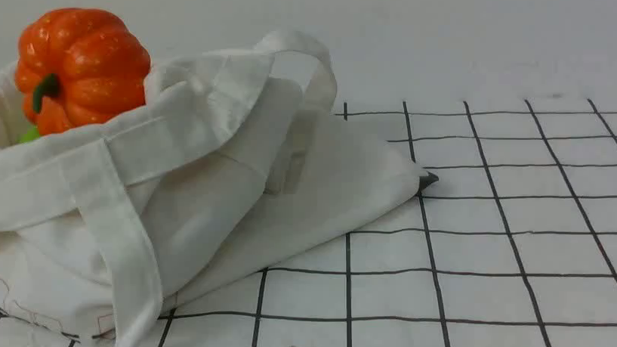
Query: Checking: how far is the bag at pixel (185, 198) from the spot at (399, 98) (centimetres)? Answer in JSON.
Result: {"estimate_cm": 27.9}
Query: What's the camera's distance to the bag at pixel (185, 198) (centimetres)? Answer in JSON.
Result: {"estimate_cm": 35.6}
Query: How far from the camera would you say the spot at (72, 113) is (centimetres)? Answer in JSON.
Result: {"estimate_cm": 36.5}
Query: When you look at this picture and think about how far things are from the camera, which would you say is nearer, the spot at (615, 255) or the spot at (54, 301)? Answer in JSON.
Result: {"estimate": "spot at (54, 301)"}
